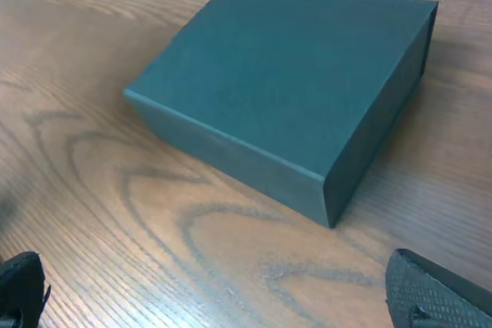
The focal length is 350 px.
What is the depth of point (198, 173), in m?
0.358
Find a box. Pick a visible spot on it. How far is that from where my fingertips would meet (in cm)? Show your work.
Where the fingertips would meet: at (208, 278), depth: about 9.5 cm
Box: at (274, 89), depth: about 26.5 cm
Ahead = object depth - fingertip depth = 26.5 - 9.5 = 17.0 cm
Right of the fingertips: about 4.9 cm
Down from the fingertips: about -8.0 cm
Distance = sqrt(ahead^2 + right^2 + down^2) = sqrt(17.0^2 + 4.9^2 + (-8.0)^2) = 19.4 cm
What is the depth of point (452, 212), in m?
0.261
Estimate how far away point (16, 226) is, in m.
0.402
